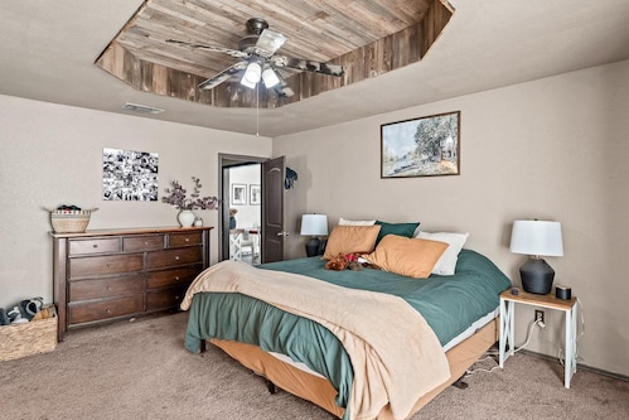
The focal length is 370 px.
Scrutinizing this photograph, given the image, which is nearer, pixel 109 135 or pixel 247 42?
pixel 247 42

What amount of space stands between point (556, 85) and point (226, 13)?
266 cm

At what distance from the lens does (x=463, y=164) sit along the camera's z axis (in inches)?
141

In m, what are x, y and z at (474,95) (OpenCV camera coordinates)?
(1.54, -1.10, 3.48)

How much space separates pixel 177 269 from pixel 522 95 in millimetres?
3993

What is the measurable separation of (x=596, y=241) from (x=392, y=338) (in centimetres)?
207

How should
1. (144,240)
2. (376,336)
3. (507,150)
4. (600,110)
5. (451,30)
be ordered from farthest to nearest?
(144,240)
(507,150)
(600,110)
(451,30)
(376,336)

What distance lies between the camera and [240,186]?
8.42m

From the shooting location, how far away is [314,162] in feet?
16.8

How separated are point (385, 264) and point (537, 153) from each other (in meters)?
1.62

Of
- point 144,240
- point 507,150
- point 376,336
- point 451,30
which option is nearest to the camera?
point 376,336

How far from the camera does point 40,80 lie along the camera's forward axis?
3.18 meters

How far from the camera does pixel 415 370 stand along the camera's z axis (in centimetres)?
190

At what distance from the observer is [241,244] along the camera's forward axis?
7.83 meters

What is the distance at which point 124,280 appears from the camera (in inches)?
155

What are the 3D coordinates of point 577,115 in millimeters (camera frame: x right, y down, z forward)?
(2108, -755, 2889)

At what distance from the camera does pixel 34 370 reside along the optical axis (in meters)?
2.93

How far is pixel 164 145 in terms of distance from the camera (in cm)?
469

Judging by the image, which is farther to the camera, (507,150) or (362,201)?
(362,201)

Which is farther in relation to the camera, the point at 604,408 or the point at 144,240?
the point at 144,240

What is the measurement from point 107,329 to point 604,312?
4.51 metres

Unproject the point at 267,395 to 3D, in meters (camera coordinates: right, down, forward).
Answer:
(-0.32, 1.27, 2.52)

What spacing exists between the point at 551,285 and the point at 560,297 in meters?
0.13
